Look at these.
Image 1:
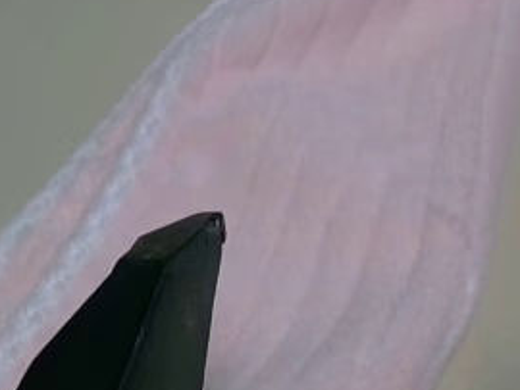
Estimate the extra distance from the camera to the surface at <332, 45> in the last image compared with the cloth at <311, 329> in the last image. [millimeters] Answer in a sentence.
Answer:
Compared with the cloth at <311, 329> in the last image, the surface at <332, 45> in the last image is farther from the lens by 67 millimetres.
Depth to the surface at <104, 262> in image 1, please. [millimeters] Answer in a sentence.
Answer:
The surface at <104, 262> in image 1 is at a depth of 216 millimetres.
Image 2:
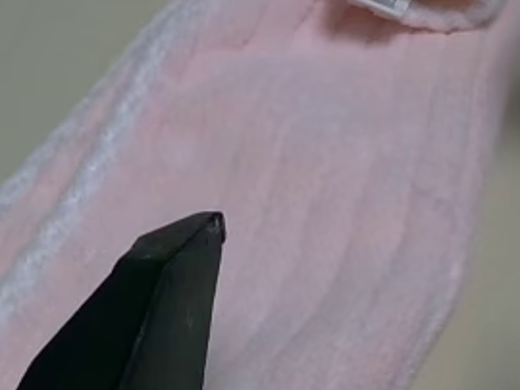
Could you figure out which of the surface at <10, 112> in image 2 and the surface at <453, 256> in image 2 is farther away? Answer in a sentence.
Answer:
For the surface at <10, 112> in image 2 versus the surface at <453, 256> in image 2, the deeper object is the surface at <10, 112> in image 2.
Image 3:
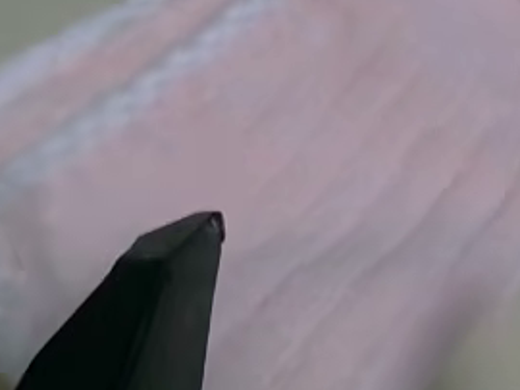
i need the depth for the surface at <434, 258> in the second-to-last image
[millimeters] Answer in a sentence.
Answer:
The surface at <434, 258> in the second-to-last image lies at roughly 197 millimetres from the camera.
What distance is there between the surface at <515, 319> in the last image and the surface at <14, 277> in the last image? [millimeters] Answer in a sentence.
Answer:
A straight line from the surface at <515, 319> in the last image to the surface at <14, 277> in the last image would be 120 millimetres long.
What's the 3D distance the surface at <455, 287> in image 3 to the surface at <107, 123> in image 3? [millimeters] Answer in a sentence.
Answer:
The real-world distance between the surface at <455, 287> in image 3 and the surface at <107, 123> in image 3 is approximately 96 millimetres.
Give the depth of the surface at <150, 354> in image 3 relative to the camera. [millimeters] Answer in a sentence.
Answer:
From the look of it, the surface at <150, 354> in image 3 is 88 millimetres from the camera.
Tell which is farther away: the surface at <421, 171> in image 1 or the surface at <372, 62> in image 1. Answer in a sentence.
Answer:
Seen from the camera, of the surface at <421, 171> in image 1 and the surface at <372, 62> in image 1 the further one is the surface at <372, 62> in image 1.
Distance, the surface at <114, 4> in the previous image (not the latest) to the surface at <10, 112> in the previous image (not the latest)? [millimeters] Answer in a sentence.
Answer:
A string stretched from the surface at <114, 4> in the previous image (not the latest) to the surface at <10, 112> in the previous image (not the latest) would measure 61 millimetres.
